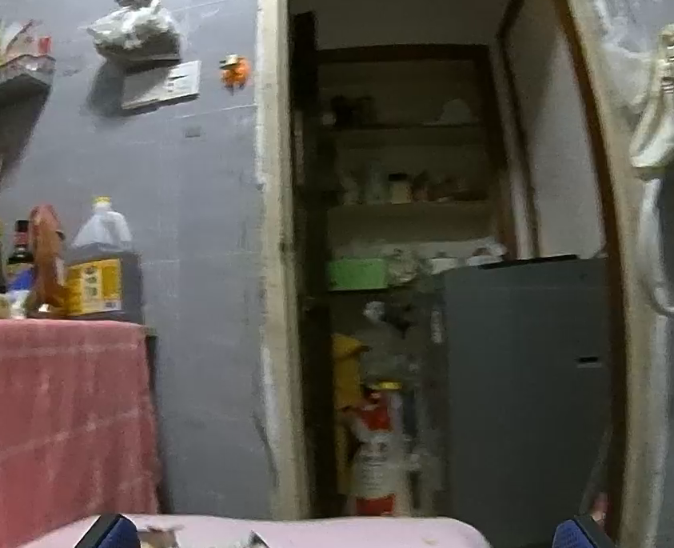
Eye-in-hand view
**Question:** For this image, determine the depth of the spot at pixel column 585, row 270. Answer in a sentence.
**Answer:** The depth is 1.22 m.

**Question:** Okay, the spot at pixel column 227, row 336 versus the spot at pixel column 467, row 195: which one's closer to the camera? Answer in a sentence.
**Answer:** The nearer one is the spot at pixel column 227, row 336.

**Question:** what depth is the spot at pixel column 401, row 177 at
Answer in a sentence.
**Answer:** The depth is 2.23 m.

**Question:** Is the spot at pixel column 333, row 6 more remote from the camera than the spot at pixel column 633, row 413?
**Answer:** yes

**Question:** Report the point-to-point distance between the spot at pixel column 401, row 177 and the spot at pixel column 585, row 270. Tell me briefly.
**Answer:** Approximately 1.15 m.

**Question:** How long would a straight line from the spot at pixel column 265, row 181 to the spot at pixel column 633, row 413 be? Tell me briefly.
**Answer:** roughly 0.85 m

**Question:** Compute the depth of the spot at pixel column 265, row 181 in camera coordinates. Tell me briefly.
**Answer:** About 0.91 m from the camera.

